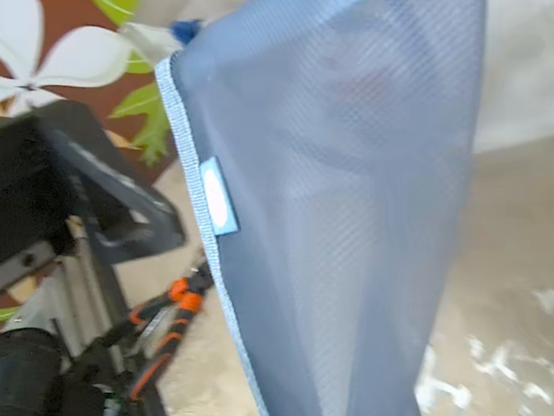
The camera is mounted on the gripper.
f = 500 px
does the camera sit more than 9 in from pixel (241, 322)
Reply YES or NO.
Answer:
NO
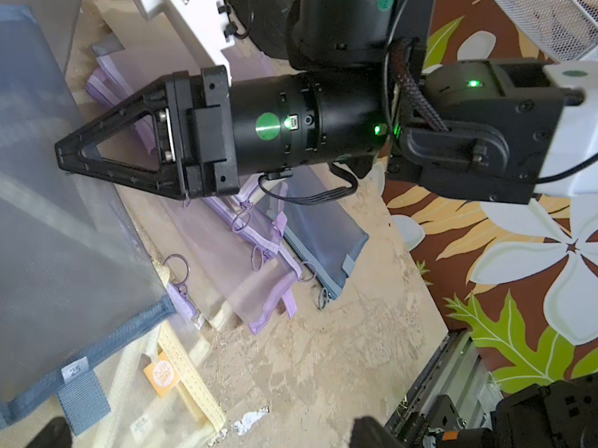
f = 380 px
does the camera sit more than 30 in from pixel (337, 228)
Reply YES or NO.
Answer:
NO
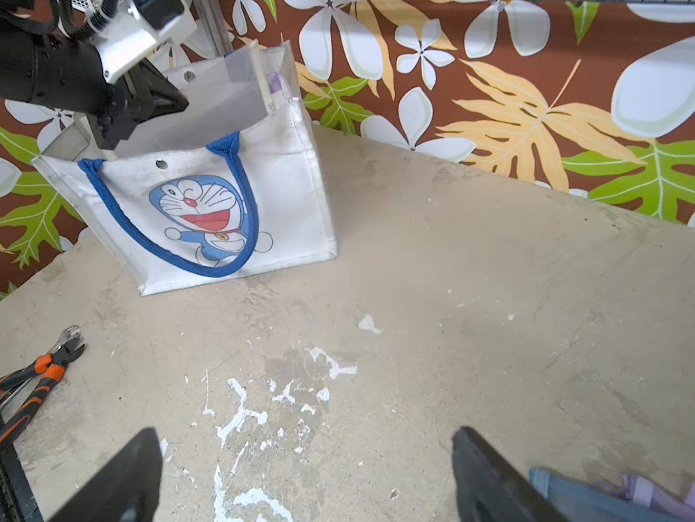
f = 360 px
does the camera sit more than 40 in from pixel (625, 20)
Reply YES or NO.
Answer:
NO
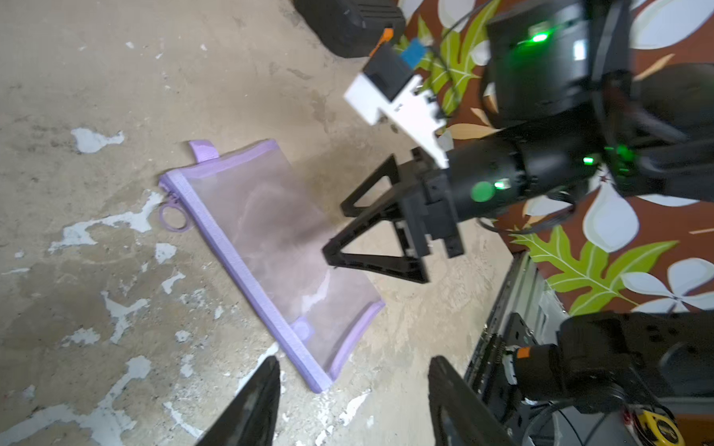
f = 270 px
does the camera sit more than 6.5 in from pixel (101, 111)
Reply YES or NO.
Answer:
YES
